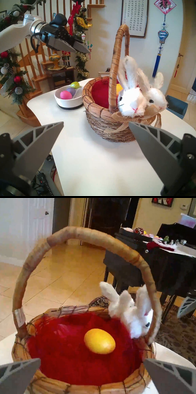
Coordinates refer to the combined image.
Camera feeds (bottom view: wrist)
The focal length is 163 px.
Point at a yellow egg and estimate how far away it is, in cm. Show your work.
Position in the image: (99, 341)
Endpoints: (84, 337), (115, 346)
Size in pixels = sqrt((115 - 84)^2 + (346 - 337)^2) = 32 px
Real size: about 5.4 cm
Depth = focal length * real size / size in pixels = 163 * 5.4 / 32 = 27.5 cm
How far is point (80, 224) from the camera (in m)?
4.383
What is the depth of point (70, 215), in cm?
426.5
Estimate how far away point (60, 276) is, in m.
2.796
